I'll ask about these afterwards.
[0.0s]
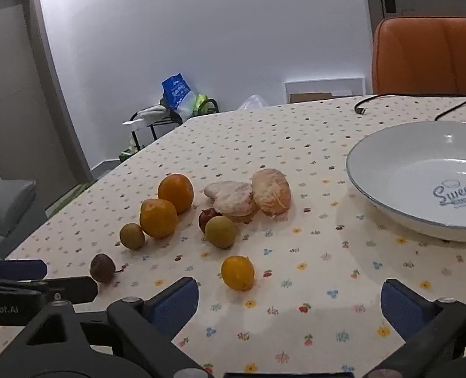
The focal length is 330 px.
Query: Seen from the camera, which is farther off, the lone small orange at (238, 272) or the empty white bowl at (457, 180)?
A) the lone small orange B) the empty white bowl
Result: B
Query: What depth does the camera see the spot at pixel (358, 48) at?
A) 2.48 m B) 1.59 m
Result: B
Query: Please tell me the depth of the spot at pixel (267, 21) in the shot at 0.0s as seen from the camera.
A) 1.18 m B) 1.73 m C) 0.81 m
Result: B
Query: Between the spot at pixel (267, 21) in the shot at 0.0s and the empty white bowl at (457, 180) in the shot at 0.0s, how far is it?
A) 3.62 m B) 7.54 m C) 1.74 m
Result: C
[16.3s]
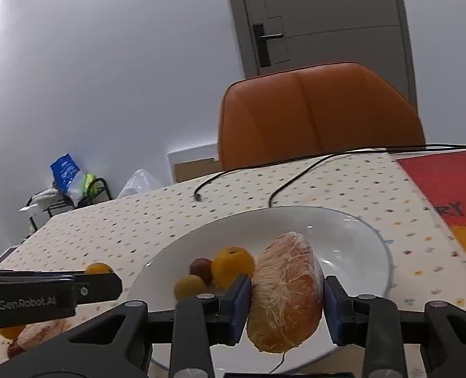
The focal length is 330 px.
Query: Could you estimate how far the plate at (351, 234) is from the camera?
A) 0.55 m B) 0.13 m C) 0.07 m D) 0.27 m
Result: D
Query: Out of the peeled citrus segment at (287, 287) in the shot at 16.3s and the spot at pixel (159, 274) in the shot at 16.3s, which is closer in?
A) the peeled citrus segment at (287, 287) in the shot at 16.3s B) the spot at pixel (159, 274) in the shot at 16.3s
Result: A
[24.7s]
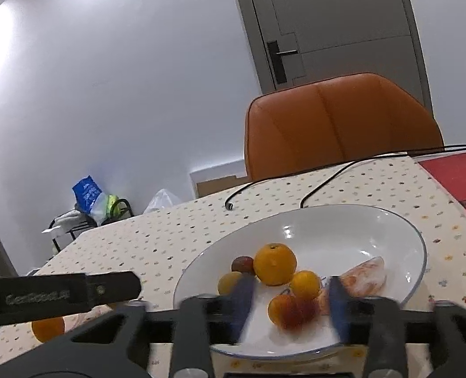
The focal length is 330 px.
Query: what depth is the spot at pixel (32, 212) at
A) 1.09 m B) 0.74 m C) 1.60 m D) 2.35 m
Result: D
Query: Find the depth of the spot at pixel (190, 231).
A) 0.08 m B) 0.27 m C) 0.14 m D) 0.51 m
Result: D
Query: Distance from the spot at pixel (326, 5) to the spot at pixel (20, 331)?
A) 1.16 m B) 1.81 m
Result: B
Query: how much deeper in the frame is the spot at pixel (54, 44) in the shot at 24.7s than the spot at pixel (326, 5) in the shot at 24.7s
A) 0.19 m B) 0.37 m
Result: B
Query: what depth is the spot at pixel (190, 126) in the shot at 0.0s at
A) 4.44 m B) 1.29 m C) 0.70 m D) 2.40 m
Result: C
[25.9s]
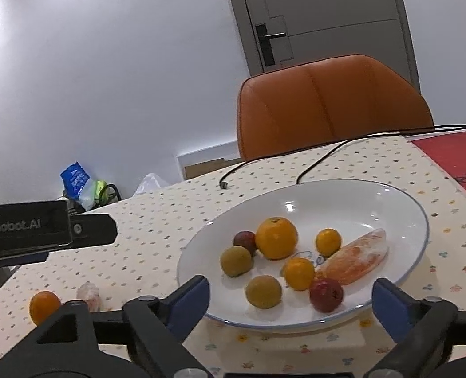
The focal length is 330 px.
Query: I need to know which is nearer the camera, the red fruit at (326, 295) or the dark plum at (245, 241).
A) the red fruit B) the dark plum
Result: A
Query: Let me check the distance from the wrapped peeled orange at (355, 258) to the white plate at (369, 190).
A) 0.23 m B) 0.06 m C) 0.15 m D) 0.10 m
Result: D
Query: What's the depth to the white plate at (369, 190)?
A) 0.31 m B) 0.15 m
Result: A
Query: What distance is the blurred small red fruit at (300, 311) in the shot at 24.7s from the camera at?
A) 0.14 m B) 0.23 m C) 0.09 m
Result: B
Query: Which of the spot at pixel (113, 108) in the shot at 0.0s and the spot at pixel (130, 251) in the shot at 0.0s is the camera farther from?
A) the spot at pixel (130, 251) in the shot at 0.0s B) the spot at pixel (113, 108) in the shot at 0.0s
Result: B
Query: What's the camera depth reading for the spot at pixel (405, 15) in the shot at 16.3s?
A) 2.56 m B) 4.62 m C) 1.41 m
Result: C
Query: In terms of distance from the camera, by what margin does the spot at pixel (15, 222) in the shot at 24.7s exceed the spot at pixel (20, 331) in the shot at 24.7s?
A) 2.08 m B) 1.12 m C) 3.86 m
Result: A
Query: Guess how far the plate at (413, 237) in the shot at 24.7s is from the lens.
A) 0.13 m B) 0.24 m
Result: B
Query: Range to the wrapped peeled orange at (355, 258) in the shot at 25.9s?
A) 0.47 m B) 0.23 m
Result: B
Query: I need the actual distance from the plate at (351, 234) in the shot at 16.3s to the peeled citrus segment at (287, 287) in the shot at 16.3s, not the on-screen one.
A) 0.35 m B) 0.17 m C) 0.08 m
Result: B
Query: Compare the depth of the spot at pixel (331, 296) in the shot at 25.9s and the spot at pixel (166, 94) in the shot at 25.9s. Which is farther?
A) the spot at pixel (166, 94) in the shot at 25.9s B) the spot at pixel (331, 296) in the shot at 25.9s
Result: A
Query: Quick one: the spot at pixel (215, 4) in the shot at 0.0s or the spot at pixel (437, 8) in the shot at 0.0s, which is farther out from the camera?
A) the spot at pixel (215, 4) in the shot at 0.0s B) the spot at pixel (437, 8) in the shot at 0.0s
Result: A
